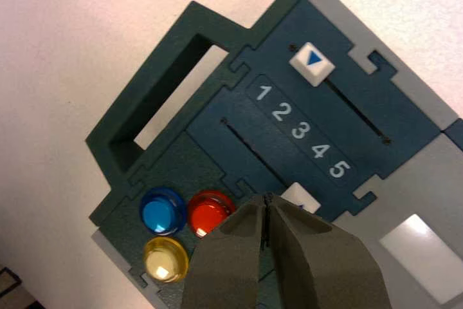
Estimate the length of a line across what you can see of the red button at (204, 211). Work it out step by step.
Physical size: about 2.8 cm
Edge pixels: (190, 224), (224, 194)
Size in pixels = sqrt((224 - 190)^2 + (224 - 194)^2) = 45 px
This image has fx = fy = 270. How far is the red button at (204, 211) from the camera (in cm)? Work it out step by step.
Depth = focal length * physical size / size in pixels = 270 * 2.8 / 45 = 16.8 cm
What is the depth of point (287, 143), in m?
0.154
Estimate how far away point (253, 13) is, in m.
0.232
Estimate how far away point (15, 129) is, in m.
0.304
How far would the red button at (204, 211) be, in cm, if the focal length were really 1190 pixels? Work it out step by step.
Depth = focal length * physical size / size in pixels = 1190 * 2.8 / 45 = 74.0 cm
